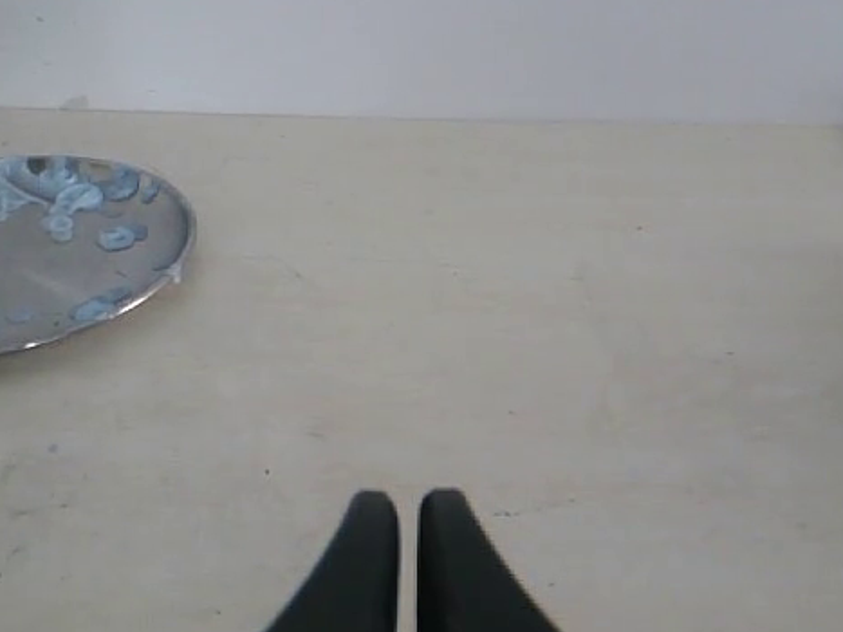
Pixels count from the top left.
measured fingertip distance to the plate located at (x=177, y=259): 37.4 centimetres
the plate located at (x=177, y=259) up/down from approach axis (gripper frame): 6.5 centimetres down
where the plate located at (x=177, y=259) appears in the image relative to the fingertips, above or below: above
